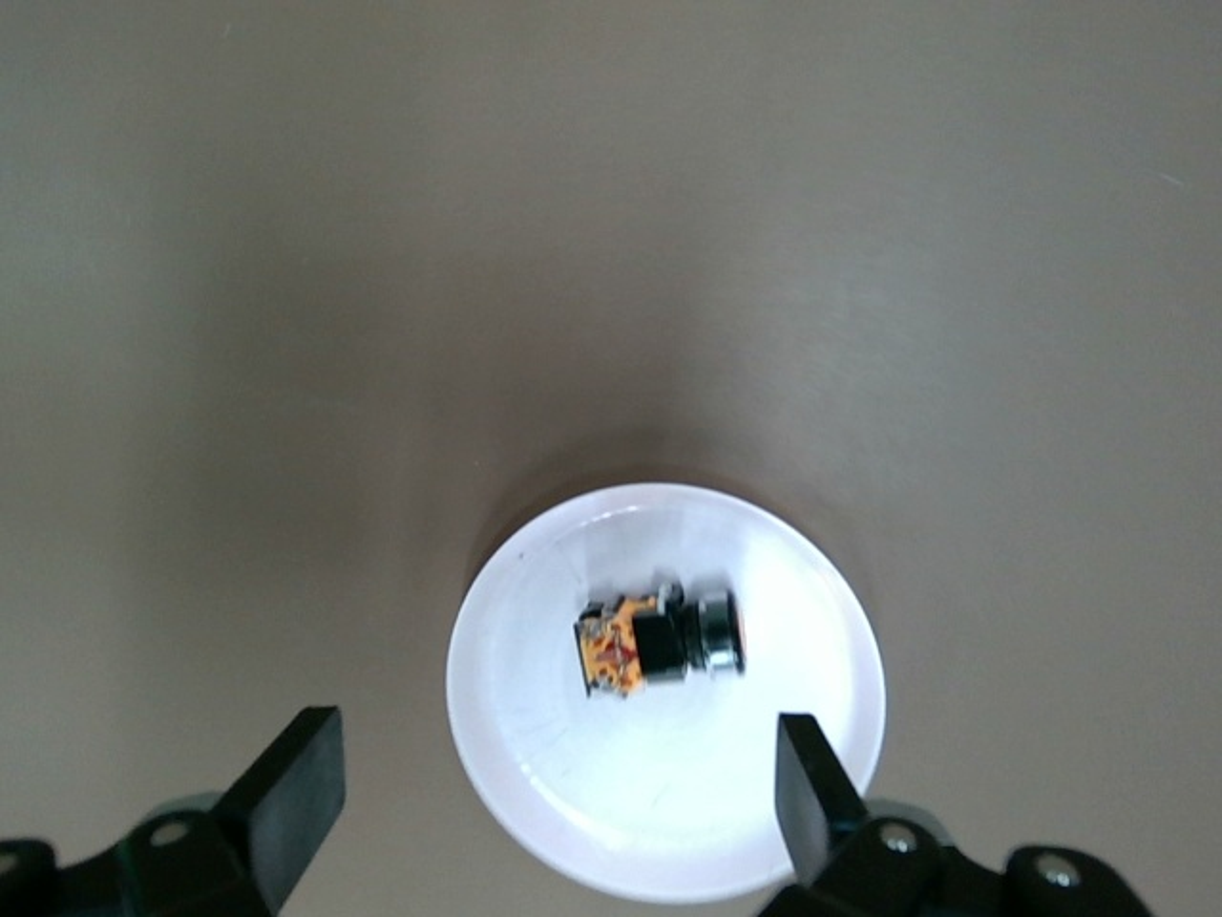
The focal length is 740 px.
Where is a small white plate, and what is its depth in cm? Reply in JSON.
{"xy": [638, 793], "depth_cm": 33.1}
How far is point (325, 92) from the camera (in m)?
0.312
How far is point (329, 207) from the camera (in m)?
0.318
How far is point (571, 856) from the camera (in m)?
0.328
